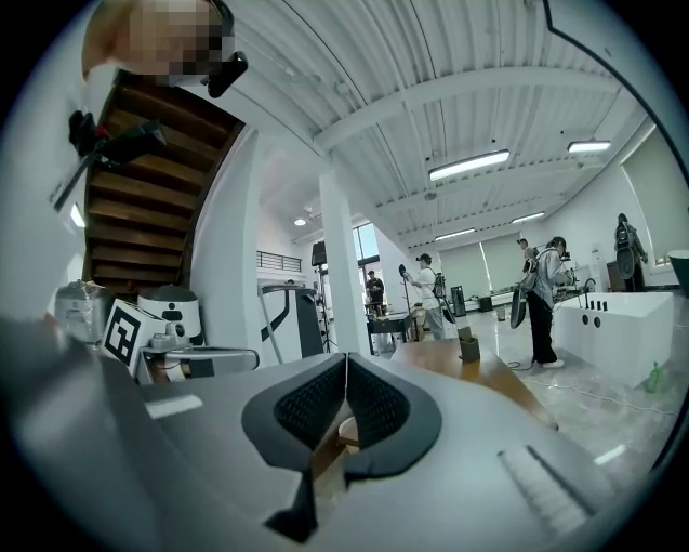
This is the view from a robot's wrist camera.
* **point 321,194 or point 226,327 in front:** point 226,327
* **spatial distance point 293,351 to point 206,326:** 0.93 meters
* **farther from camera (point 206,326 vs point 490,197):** point 490,197
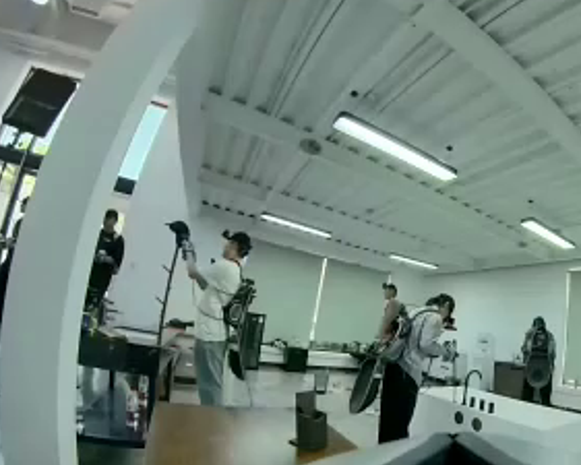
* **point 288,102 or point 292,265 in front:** point 288,102
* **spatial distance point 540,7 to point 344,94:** 1.45 meters
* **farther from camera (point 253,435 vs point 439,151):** point 439,151
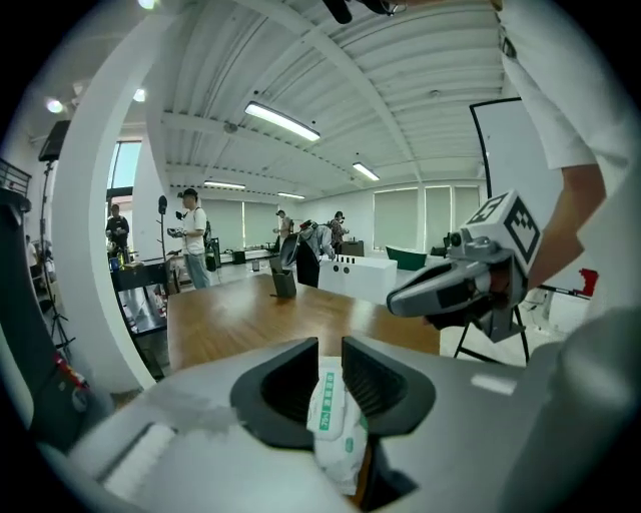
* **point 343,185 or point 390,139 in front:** point 390,139
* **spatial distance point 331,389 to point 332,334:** 0.21 meters
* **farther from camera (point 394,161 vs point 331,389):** point 394,161
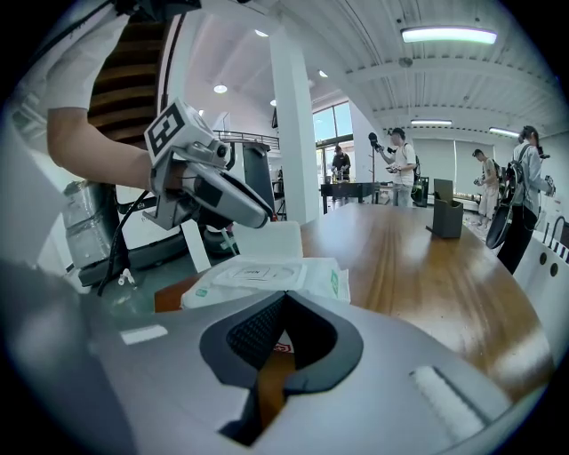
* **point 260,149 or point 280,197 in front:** point 260,149
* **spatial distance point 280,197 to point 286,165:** 1.00 meters
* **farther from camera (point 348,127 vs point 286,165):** point 348,127
